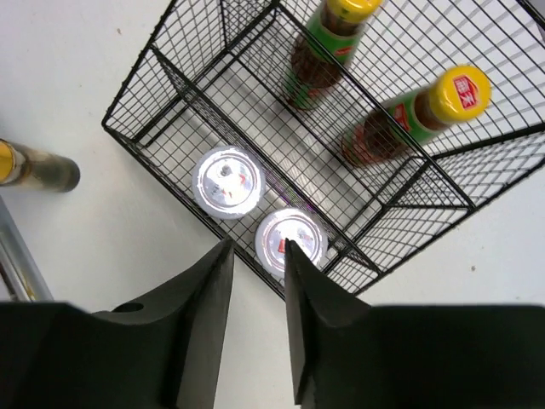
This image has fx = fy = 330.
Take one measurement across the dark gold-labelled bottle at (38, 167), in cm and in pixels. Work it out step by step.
Real size ~ 3.7 cm
Endpoints: (36, 188), (40, 151)
Size in pixels = sqrt((40 - 36)**2 + (188 - 151)**2) = 37 px
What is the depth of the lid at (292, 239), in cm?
27.3
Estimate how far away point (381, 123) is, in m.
0.260
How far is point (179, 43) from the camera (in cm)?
39.8
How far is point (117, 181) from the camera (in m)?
0.394
